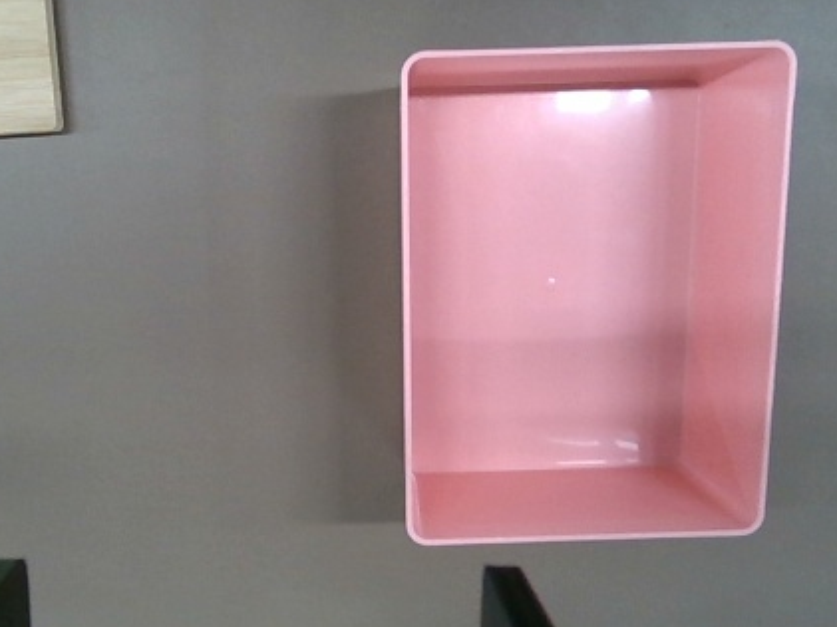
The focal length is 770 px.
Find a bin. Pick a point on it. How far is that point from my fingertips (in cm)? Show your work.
Where the fingertips would meet: pixel (262, 580), depth ≈ 16.4 cm
Bin: pixel (724, 277), depth ≈ 54.9 cm
Ahead = object depth - fingertip depth = 54.9 - 16.4 = 38.5 cm
Right of the fingertips ≈ 30.6 cm
Down from the fingertips ≈ -7.6 cm
Total distance = sqrt(ahead^2 + right^2 + down^2) = sqrt(38.5^2 + 30.6^2 + (-7.6)^2) = 49.8 cm
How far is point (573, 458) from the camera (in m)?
0.62
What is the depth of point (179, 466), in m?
0.62
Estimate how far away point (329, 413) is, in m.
0.61
